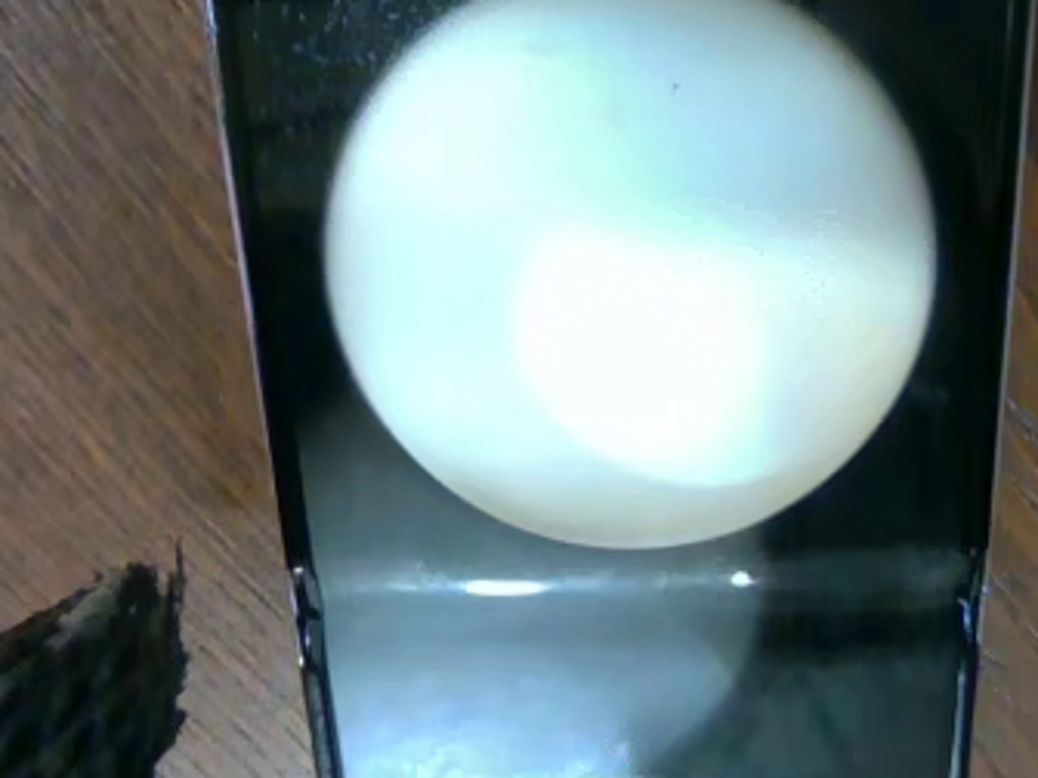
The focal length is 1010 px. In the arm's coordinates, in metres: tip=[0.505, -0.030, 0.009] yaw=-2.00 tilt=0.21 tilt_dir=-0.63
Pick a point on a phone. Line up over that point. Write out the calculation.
Phone: pixel (634, 674)
Going straight down, the gripper lands at: (653, 576)
Gap right in the picture ≈ -0.001 m
Gap up in the picture ≈ -0.012 m
Picture right, in the arm's axes = (cos(yaw), sin(yaw)) = (cos(-2.00), sin(-2.00)) = (-0.416, -0.909)
Picture up, in the arm's axes = (-sin(yaw), cos(yaw)) = (0.909, -0.416)
Move = gap right × picture right + gap up × picture up = -0.001 × (-0.416, -0.909) + (-0.012) × (0.909, -0.416) = (-0.010, 0.006) m
Goal = tip + move = (0.505, -0.030) + (-0.010, 0.006) = (0.495, -0.024) m
Length of the move = √((-0.010)² + 0.006²) = 0.012 m
Lined up before moving (within 0.02 m)? 0.012 < 0.02, so yes
